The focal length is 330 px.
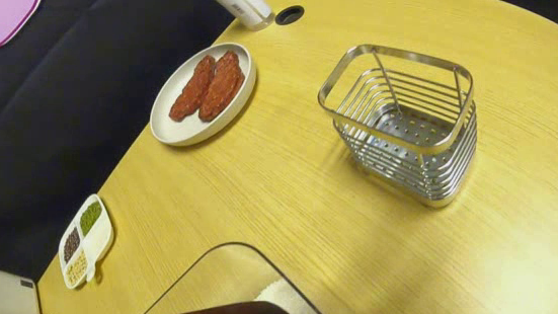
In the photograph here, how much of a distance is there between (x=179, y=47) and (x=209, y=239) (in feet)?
1.679

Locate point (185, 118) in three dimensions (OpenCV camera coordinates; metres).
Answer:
(-0.140, -0.070, 0.486)

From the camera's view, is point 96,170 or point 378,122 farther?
point 96,170

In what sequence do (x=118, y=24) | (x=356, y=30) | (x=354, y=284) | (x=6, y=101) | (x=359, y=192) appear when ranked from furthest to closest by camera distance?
(x=118, y=24) > (x=6, y=101) > (x=356, y=30) > (x=359, y=192) > (x=354, y=284)

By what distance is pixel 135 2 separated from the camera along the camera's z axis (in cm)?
56.0

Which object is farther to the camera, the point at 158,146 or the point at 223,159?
the point at 158,146

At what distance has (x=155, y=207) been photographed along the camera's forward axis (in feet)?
1.375

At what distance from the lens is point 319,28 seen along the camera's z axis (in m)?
0.421

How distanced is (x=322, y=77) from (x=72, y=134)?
49.5cm

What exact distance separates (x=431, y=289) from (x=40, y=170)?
0.679 meters

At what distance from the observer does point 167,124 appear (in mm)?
501

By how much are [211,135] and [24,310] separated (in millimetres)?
501

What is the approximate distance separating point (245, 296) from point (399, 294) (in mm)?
141

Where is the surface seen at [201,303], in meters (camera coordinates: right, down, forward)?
(-0.071, 0.167, 0.290)

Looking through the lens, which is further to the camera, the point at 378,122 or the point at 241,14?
the point at 241,14

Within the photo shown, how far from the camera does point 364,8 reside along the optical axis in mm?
390

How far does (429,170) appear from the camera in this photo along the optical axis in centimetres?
20.2

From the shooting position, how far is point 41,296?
0.472m

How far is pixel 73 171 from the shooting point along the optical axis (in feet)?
1.887

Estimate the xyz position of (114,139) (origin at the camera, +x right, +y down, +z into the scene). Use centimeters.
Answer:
(-33.8, -5.1, 62.0)

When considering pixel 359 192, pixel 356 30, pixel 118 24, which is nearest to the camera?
pixel 359 192

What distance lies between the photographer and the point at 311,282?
24.9 cm

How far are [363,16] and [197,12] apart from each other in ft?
1.396
